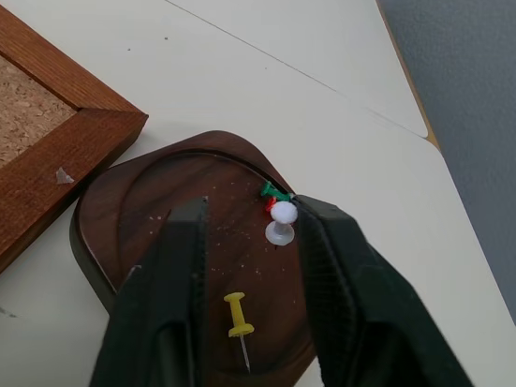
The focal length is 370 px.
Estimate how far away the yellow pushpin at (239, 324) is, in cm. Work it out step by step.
Actual span ≈ 2.2 cm
Endpoints: (236, 293), (245, 365)
Apparent span = √((245 - 236)² + (365 - 293)²) = 73 px
Depth = focal length × actual span / apparent span = 370 × 2.2 / 73 = 11.2 cm
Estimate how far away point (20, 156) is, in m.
0.111
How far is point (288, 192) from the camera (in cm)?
16.9
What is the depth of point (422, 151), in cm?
28.5
